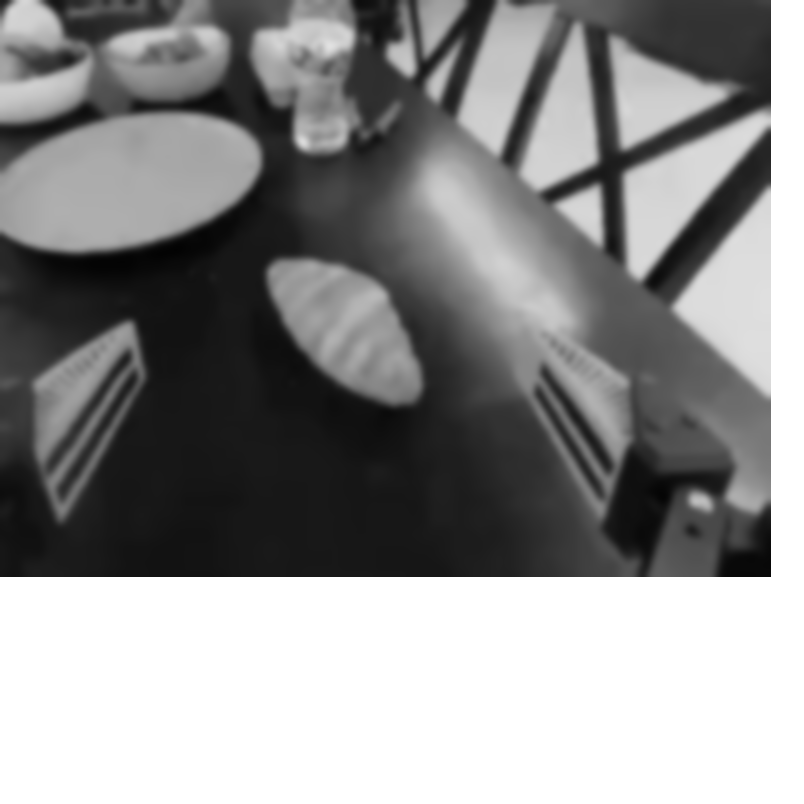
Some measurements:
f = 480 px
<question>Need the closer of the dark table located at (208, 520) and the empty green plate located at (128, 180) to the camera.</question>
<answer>the dark table</answer>
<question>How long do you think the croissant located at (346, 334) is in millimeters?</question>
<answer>109 millimeters</answer>
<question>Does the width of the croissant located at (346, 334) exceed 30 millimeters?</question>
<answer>yep</answer>
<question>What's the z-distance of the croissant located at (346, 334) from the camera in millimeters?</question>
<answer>286 millimeters</answer>
